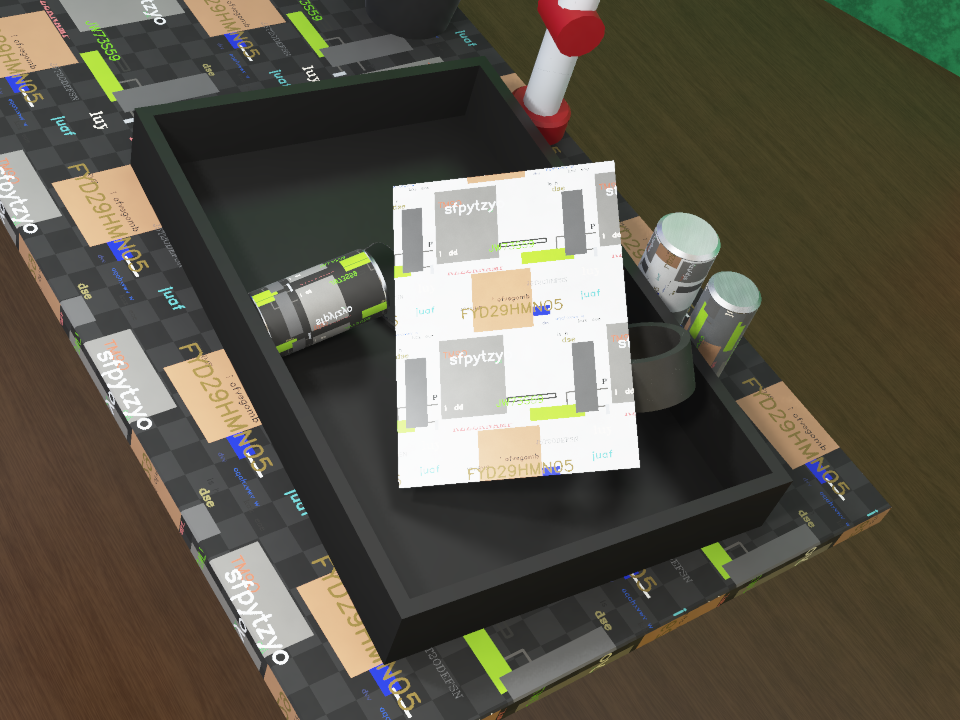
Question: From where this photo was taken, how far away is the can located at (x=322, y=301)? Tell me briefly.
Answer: Relative to the camera, the can located at (x=322, y=301) sits at a depth of 4.2 ft.

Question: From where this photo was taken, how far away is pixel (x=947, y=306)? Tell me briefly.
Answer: Relative to the camera, pixel (x=947, y=306) sits at a depth of 10.0 ft.

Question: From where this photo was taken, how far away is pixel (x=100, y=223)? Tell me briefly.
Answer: Relative to the camera, pixel (x=100, y=223) sits at a depth of 4.5 ft.

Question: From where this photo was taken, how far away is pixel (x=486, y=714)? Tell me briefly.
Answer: Relative to the camera, pixel (x=486, y=714) sits at a depth of 3.8 ft.

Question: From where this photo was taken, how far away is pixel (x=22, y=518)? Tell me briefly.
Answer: Relative to the camera, pixel (x=22, y=518) sits at a depth of 7.2 ft.

